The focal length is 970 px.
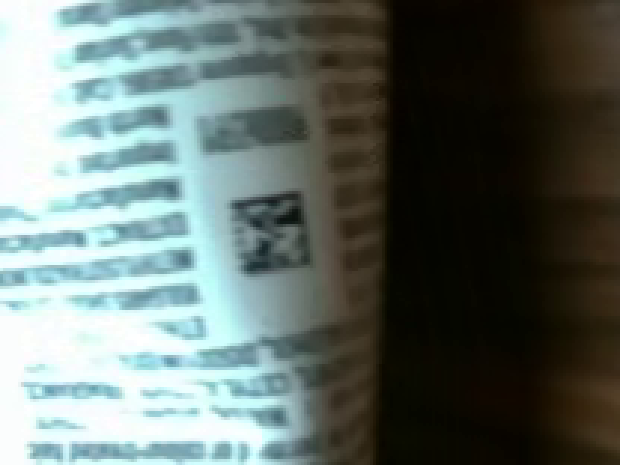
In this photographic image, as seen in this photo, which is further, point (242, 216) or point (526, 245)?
point (526, 245)

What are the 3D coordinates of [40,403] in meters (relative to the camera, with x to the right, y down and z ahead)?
(-0.019, 0.012, 0.064)

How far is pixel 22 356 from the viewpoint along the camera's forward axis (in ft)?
0.210

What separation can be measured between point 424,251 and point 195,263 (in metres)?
0.035

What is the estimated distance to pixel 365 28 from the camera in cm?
7.2

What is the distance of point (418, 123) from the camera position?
0.091 meters

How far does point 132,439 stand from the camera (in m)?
0.064

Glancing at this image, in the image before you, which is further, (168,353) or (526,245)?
(526,245)

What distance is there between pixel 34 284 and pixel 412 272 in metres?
0.042

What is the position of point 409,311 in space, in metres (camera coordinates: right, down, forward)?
(0.009, 0.008, 0.096)

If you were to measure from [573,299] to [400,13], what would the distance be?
30mm

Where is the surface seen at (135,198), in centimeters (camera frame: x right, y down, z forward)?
(-1.1, -0.2, 6.2)

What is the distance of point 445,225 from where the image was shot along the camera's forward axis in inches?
3.59

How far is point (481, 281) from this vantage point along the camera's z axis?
0.090m

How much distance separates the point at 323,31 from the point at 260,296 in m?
0.018

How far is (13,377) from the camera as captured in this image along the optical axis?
0.064 m

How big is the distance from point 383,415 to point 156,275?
44 millimetres

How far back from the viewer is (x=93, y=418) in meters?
0.064

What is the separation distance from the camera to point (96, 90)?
61 mm

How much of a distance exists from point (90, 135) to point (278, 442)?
24mm

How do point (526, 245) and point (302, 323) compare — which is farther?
point (526, 245)
